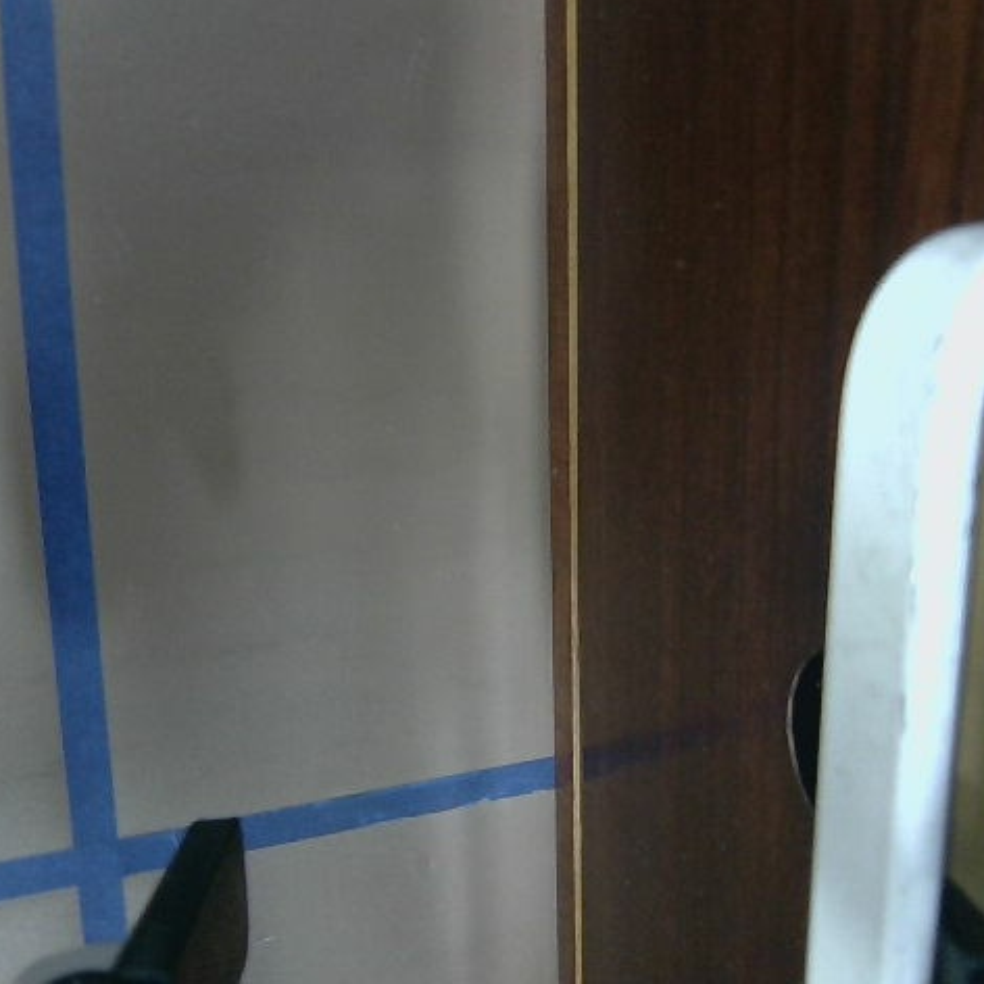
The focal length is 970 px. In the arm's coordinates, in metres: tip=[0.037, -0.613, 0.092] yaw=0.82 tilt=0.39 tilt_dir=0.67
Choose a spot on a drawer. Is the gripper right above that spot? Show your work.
Drawer: at (703, 399)
Going straight down, the gripper lands at: (369, 655)
Gap right in the image ≈ 0.051 m
Gap up in the image ≈ 0.068 m
Image right, in the arm's axes = (cos(yaw), sin(yaw)) = (cos(0.82), sin(0.82)) = (0.682, 0.731)
Image up, in the arm's axes = (-sin(yaw), cos(yaw)) = (-0.731, 0.682)
Move = gap right · image right + gap up · image up = 0.051 · (0.682, 0.731) + 0.068 · (-0.731, 0.682) = (-0.015, 0.084) m
New position = tip + move = (0.037, -0.613) + (-0.015, 0.084) = (0.022, -0.529) m
Length of the move = √((-0.015)² + 0.084²) = 0.085 m
Lined up (within 0.02 m)? 0.085 ≥ 0.02, so no
